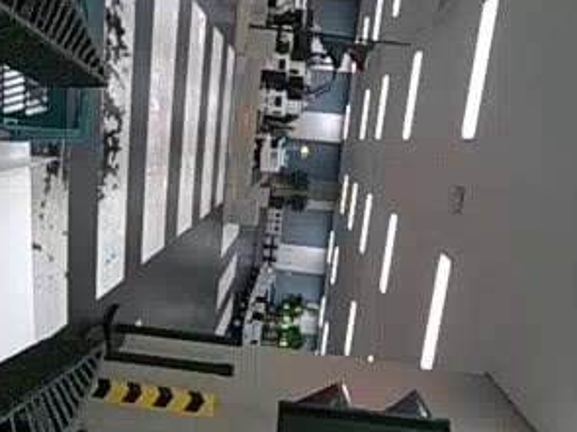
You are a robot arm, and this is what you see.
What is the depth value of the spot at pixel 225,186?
Roughly 6617 mm.
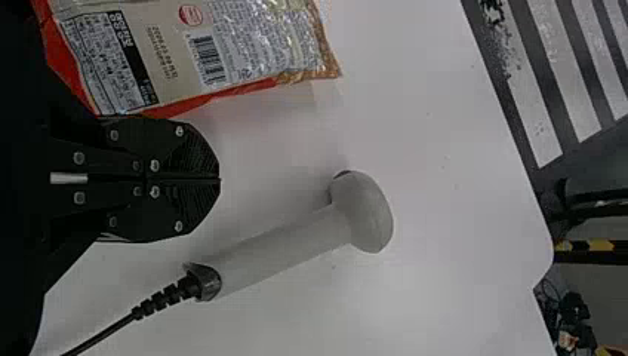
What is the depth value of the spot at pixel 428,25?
Roughly 435 mm.
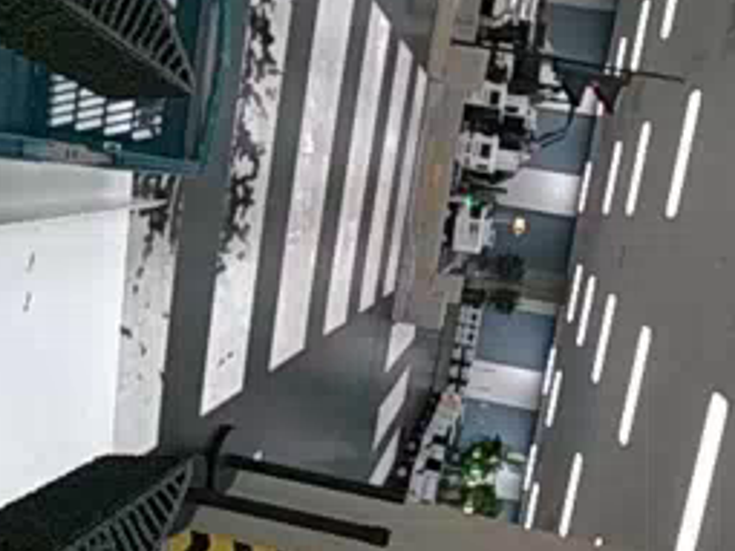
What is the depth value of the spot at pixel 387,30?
Roughly 4462 mm.
